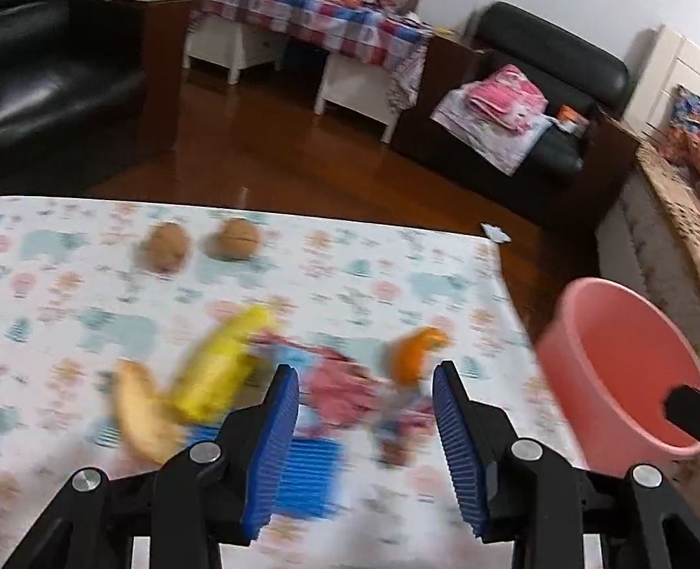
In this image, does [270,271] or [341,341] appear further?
[270,271]

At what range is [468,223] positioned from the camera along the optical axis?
4.698 feet

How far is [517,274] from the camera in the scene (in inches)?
50.44

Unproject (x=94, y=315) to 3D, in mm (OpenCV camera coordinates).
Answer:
(-186, 24, 257)

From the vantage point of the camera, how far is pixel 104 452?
0.196 meters

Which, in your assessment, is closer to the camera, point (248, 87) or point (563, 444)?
point (563, 444)

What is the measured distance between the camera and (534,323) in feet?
3.712

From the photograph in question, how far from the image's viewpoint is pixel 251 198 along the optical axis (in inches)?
48.82

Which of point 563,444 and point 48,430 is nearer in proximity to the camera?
point 48,430

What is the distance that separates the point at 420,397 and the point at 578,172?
1430 mm

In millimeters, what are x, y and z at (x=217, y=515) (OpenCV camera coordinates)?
(-24, 42, 64)

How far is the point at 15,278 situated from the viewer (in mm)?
250

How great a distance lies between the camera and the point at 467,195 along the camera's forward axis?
157.0 centimetres

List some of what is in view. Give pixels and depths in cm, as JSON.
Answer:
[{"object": "brown wooden floor", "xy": [265, 166], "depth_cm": 138.7}, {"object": "yellow banana peel", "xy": [218, 373], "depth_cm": 23.0}]

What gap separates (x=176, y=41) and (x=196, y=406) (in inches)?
45.92

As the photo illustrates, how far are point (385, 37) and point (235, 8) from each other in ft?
2.501

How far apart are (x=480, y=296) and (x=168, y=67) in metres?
1.131

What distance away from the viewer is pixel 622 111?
5.135 feet
